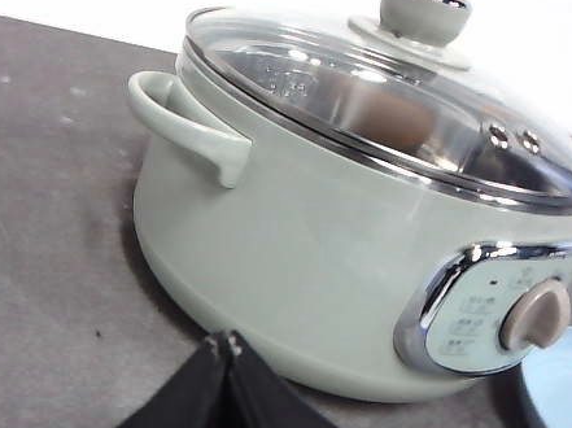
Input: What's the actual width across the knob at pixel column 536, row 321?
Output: 1.4 in
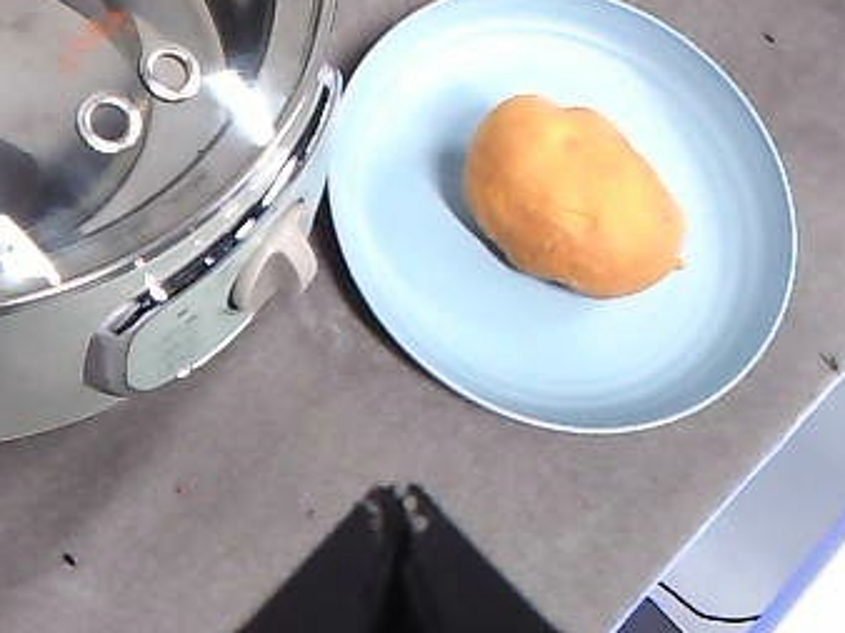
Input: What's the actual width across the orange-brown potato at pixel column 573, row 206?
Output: 2.6 in
